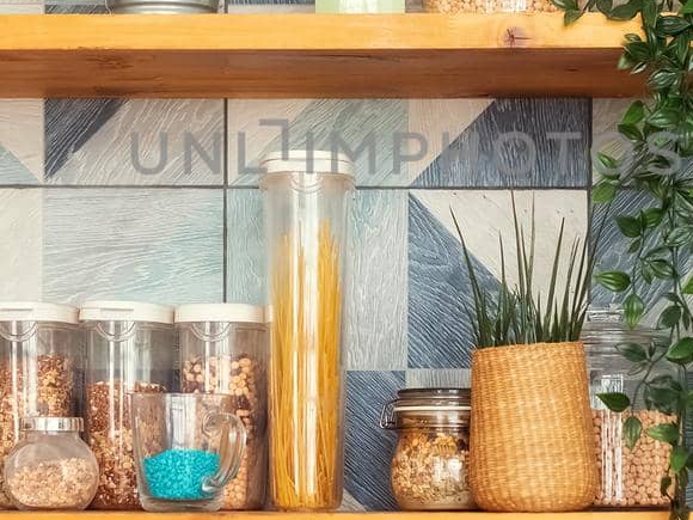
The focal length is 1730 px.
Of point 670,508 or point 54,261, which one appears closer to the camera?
point 670,508

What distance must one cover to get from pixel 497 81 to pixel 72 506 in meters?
0.55

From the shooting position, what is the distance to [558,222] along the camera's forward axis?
172 cm

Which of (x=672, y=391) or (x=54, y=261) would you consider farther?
(x=54, y=261)

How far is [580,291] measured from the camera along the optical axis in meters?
1.63

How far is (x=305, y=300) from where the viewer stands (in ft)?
5.09

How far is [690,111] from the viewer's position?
1.44m

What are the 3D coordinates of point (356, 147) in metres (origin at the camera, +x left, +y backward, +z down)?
(-0.01, -1.74, -0.11)

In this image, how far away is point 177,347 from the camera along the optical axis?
162 centimetres

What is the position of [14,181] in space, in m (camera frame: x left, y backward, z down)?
(0.33, -1.76, -0.08)

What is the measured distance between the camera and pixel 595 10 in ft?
4.85

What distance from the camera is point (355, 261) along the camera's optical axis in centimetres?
174

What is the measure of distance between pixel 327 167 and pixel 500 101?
244mm

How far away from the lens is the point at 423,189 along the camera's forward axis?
1735 millimetres

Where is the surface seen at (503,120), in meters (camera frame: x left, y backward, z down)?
(-0.16, -1.73, -0.14)

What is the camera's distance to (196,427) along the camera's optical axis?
1.51m

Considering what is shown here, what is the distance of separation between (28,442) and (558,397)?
46 cm

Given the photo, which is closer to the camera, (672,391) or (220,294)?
(672,391)

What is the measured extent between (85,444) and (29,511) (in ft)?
0.25

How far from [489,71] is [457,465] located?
36 centimetres

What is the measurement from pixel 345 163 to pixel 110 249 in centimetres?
26
